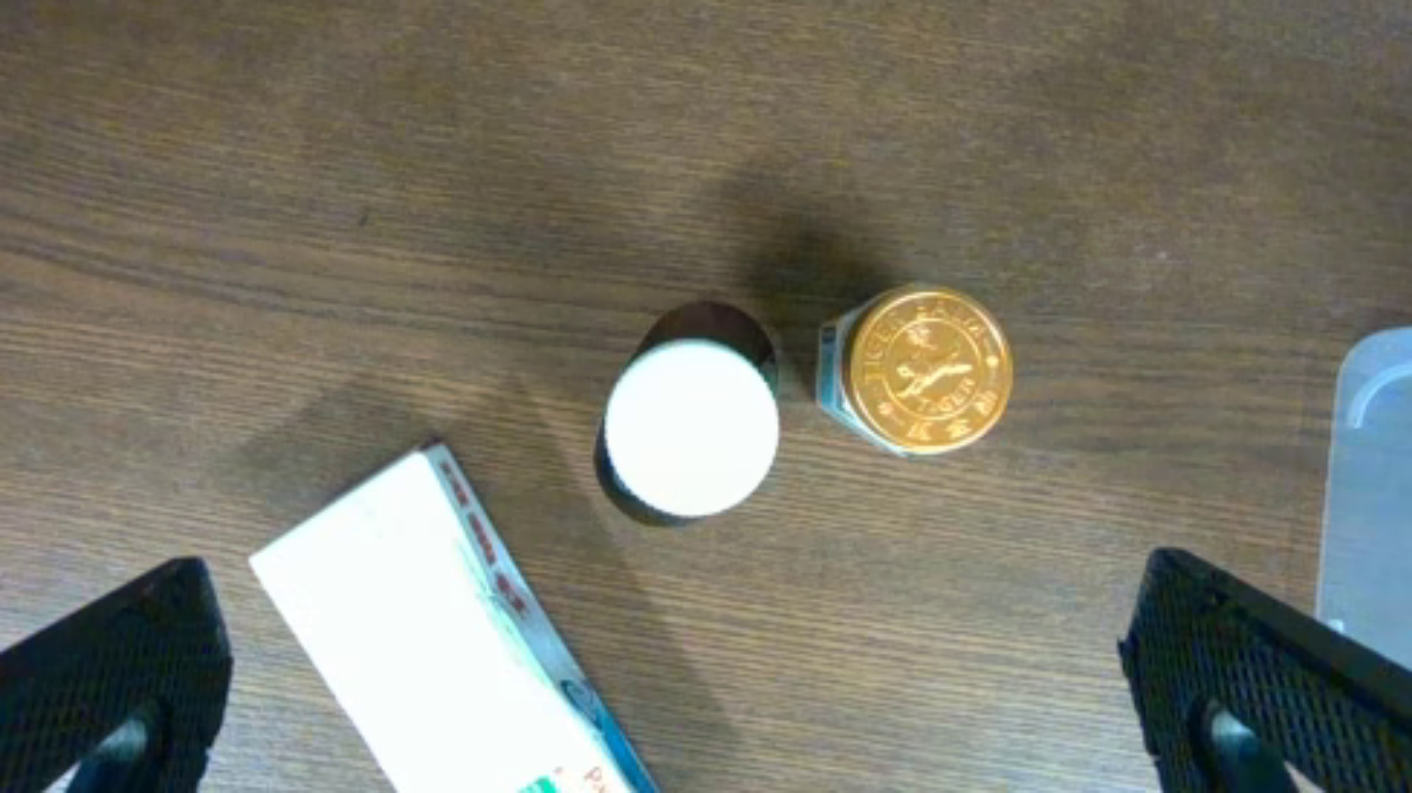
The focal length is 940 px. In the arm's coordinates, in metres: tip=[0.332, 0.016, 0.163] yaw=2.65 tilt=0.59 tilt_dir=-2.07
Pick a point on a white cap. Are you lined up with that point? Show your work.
White cap: at (692, 412)
Going straight down, the gripper lands at: (680, 521)
Offset right in the picture ≈ 0.002 m
Offset up in the picture ≈ 0.019 m
Picture right, in the arm's axes = (cos(yaw), sin(yaw)) = (cos(2.65), sin(2.65)) = (-0.882, 0.472)
Picture up, in the arm's axes = (-sin(yaw), cos(yaw)) = (-0.472, -0.882)
Move = offset right × picture right + offset up × picture up = 0.002 × (-0.882, 0.472) + 0.019 × (-0.472, -0.882) = (-0.011, -0.016) m
New position = tip + move = (0.332, 0.016) + (-0.011, -0.016) = (0.321, 0.000) m
Length of the move = √((-0.011)² + (-0.016)²) = 0.019 m
Lined up (within 0.02 m)? 0.019 < 0.02, so yes
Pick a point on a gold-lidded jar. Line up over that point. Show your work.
Gold-lidded jar: at (918, 371)
Going straight down, the gripper lands at: (680, 521)
Offset right in the picture ≈ 0.055 m
Offset up in the picture ≈ 0.028 m
Picture right, in the arm's axes = (cos(yaw), sin(yaw)) = (cos(2.65), sin(2.65)) = (-0.882, 0.472)
Picture up, in the arm's axes = (-sin(yaw), cos(yaw)) = (-0.472, -0.882)
Move = offset right × picture right + offset up × picture up = 0.055 × (-0.882, 0.472) + 0.028 × (-0.472, -0.882) = (-0.062, 0.001) m
New position = tip + move = (0.332, 0.016) + (-0.062, 0.001) = (0.270, 0.017) m
Length of the move = √((-0.062)² + 0.001²) = 0.062 m
Lined up already (within 0.02 m)? 0.062 ≥ 0.02, so no
